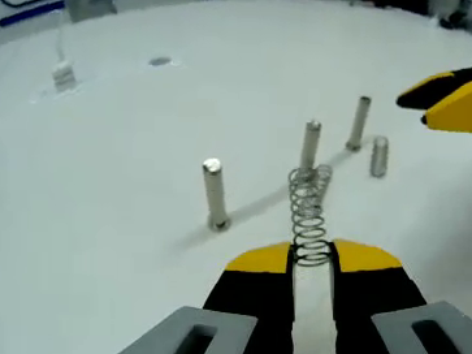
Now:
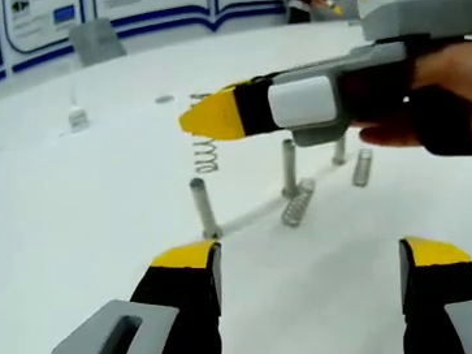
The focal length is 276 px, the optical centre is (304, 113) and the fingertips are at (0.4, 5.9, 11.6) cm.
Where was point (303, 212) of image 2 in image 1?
[321, 201]
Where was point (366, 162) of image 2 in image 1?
[382, 150]
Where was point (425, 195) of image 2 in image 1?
[441, 192]
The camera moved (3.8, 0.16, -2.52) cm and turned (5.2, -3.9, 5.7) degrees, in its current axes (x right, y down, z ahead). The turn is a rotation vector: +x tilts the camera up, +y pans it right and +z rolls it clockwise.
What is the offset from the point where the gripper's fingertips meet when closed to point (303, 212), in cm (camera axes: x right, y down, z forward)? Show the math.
Same point in image 1: (321, 201)
Lens distortion: small
With the camera's turn undone = (321, 201) rotated by (-5.2, 3.9, -5.7) degrees = (351, 227)
Shift in x = 351 - 303 = 48 px
Pixels from centre = 351 - 304 = 47 px
Depth = (focal length * move right - pixels from centre * move ahead) / shift = (276 * 3.8 - 47 * (-2.52)) / 48 = (1048.8 - (-118.44)) / 48 = 1167.24 / 48 = 24.3 cm
Right of the camera: about -0.1 cm
Down from the camera: about 9.2 cm
From the fingertips = (right, down, depth) - fingertips = (-0.1, 9.2, 24.3) - (0.4, 5.9, 11.6) = (-0.5, 3.3, 12.7) cm
Between the fingers? no
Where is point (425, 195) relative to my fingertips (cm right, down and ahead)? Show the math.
Same point in image 1: (441, 192)
Lens distortion: too large to triangulate
Estimated depth: about 25.1 cm
Right of the camera: about 12.3 cm
Down from the camera: about 8.3 cm
From the fingertips = (right, down, depth) - fingertips = (12.3, 8.3, 25.1) - (0.4, 5.9, 11.6) = (11.9, 2.4, 13.5) cm
Between the fingers? no
